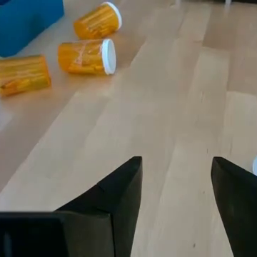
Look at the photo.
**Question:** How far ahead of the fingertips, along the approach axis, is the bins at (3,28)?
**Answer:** around 10 in

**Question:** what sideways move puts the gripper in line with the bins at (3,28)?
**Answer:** left by 9 in

